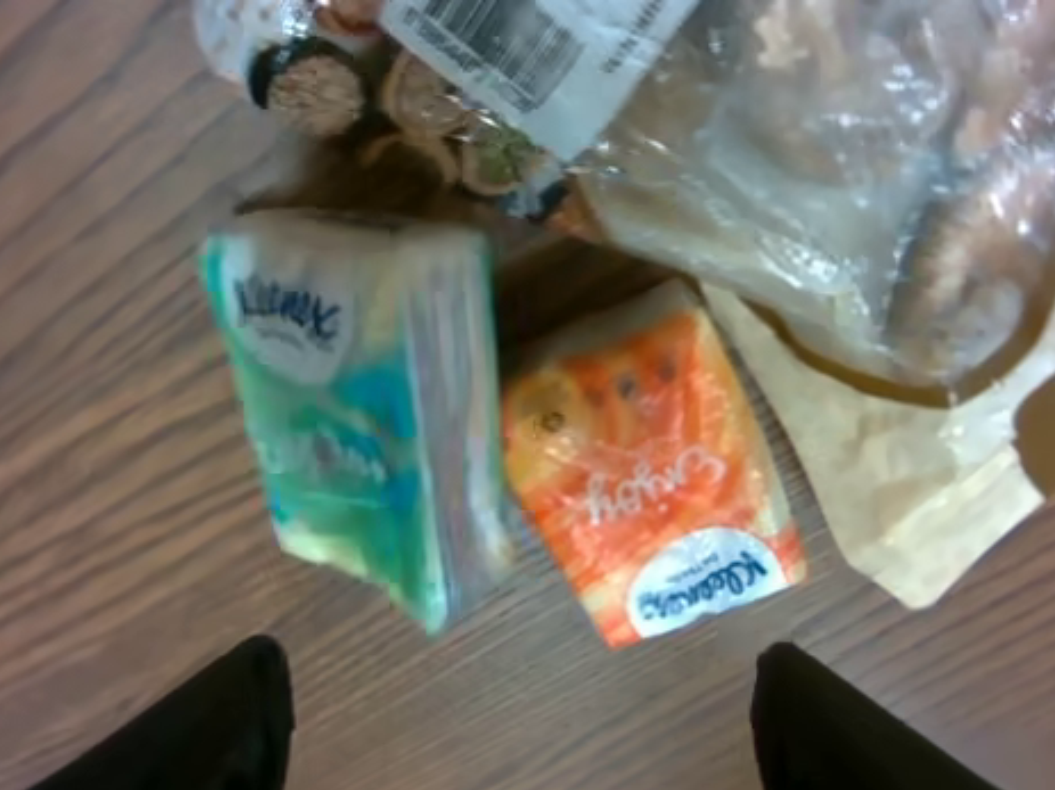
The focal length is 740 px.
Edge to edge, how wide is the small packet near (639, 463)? about 2.1 inches
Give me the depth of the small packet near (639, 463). about 6.2 inches
